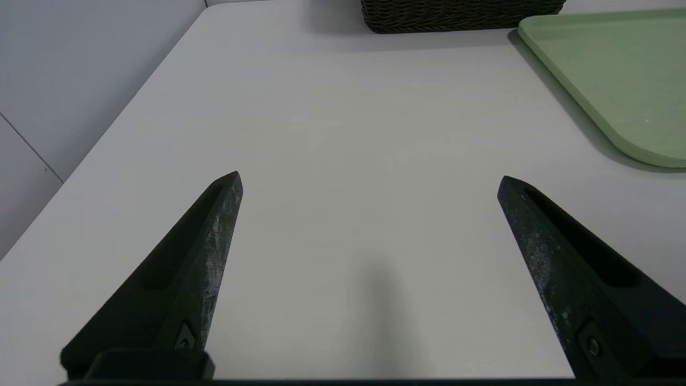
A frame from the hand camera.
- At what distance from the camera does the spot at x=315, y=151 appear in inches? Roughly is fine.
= 11
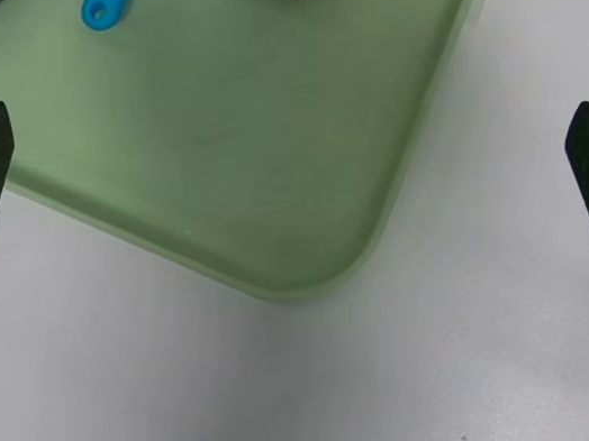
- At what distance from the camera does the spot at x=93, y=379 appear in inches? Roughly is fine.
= 10
